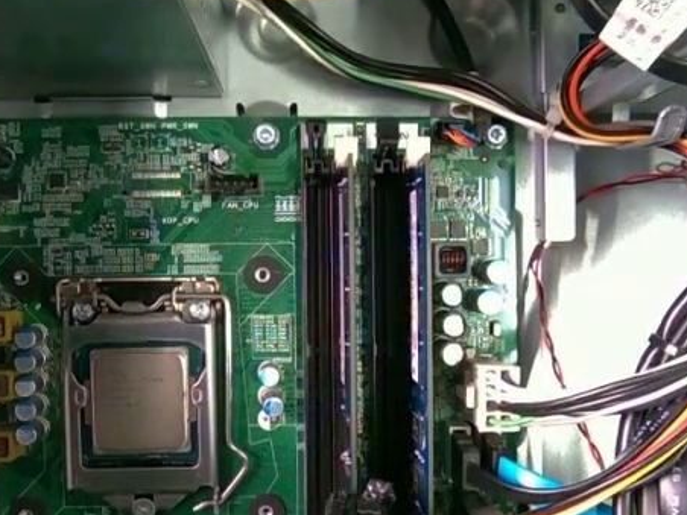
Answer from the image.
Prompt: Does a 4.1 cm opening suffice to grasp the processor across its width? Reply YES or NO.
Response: YES.

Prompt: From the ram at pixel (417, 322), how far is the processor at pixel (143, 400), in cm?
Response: ~8.5 cm.

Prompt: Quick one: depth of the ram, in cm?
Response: ~17.3 cm.

